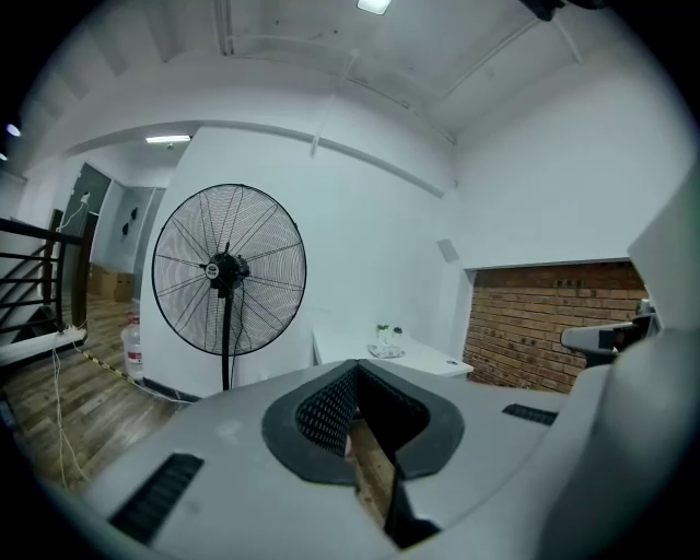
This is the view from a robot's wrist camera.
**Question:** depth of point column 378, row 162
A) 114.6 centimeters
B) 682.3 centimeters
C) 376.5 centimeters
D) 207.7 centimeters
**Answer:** A

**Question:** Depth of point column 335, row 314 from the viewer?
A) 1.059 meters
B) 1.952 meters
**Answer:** A

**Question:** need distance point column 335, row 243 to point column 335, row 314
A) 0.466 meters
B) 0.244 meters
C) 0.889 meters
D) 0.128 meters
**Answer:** A

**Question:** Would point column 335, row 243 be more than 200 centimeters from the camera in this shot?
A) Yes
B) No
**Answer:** B

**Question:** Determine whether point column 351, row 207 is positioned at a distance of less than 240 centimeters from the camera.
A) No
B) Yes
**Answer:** B

